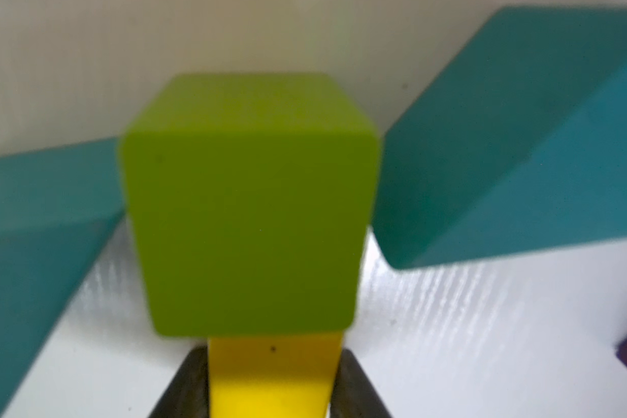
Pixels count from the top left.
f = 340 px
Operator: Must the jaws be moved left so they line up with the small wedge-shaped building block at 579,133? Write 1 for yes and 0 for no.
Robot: 0
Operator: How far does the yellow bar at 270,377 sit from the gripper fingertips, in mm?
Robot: 19
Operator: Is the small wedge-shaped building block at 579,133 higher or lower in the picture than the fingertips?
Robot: higher
